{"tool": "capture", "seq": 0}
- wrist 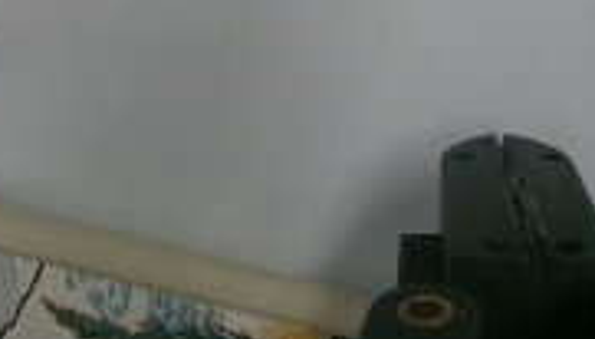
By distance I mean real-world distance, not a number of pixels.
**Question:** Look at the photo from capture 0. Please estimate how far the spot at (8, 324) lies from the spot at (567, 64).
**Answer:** 0.097 meters

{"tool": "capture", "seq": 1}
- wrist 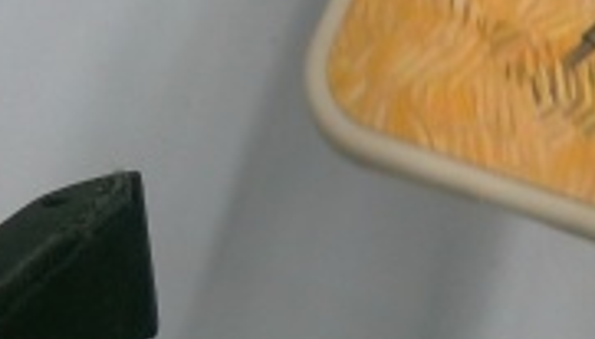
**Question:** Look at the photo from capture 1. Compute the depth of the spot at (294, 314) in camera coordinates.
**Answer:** 0.224 meters

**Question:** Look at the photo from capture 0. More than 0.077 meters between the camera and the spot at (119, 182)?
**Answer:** yep

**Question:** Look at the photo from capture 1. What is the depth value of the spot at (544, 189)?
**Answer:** 0.102 meters

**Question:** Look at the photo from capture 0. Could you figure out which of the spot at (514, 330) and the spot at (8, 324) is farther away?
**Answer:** the spot at (8, 324)

